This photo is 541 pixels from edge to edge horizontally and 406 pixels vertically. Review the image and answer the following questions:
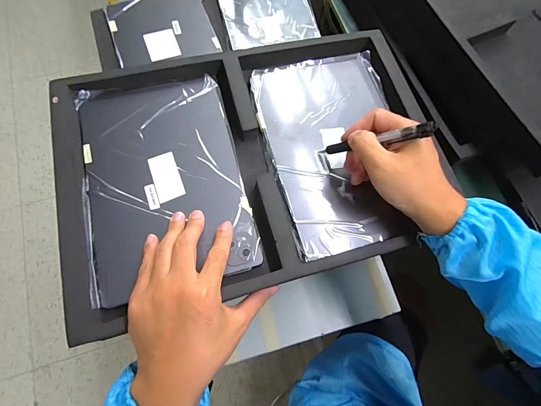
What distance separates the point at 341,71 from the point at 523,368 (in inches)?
15.69

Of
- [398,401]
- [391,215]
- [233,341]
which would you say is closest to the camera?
[233,341]

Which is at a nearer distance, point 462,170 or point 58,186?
point 58,186

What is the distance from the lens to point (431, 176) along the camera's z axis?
0.946ft

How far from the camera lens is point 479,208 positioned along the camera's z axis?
27.8cm

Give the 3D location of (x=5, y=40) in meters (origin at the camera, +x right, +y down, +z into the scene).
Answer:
(-1.141, -0.697, 1.325)

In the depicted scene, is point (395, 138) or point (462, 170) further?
point (462, 170)

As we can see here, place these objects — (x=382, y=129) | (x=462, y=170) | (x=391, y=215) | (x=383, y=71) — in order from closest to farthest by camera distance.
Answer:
1. (x=382, y=129)
2. (x=391, y=215)
3. (x=383, y=71)
4. (x=462, y=170)

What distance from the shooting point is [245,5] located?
1.863 feet

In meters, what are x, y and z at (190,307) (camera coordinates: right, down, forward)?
(-0.069, 0.090, 0.260)

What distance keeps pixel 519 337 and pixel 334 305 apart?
0.953 feet

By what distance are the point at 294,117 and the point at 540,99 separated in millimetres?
339

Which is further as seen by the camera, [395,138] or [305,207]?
[305,207]

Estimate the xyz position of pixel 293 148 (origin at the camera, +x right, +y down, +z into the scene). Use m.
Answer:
(0.028, -0.067, 0.376)

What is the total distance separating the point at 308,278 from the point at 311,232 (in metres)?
0.229

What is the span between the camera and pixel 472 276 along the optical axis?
27.6 cm

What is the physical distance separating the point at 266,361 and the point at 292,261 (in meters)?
0.850

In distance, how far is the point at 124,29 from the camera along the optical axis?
1.757 feet

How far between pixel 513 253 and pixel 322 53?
0.338 m

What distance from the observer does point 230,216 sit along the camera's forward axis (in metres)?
0.338

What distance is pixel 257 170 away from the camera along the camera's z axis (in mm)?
371

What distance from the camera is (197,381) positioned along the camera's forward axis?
10.15 inches

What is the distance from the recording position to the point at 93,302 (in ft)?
0.970
